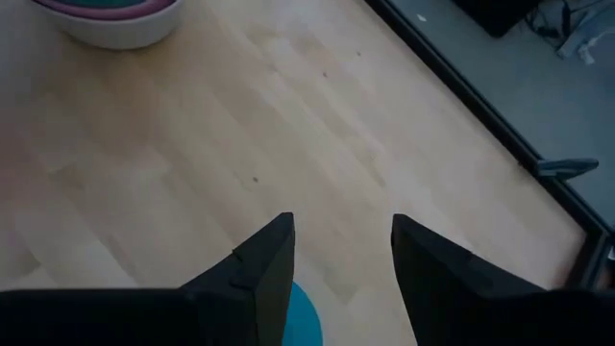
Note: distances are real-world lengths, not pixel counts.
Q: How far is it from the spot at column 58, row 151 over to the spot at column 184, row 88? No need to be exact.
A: 14 centimetres.
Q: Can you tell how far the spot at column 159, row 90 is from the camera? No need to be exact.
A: 34 centimetres.
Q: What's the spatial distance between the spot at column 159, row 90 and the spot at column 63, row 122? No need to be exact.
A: 9 centimetres.
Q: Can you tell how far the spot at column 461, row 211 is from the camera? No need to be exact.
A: 40 centimetres.
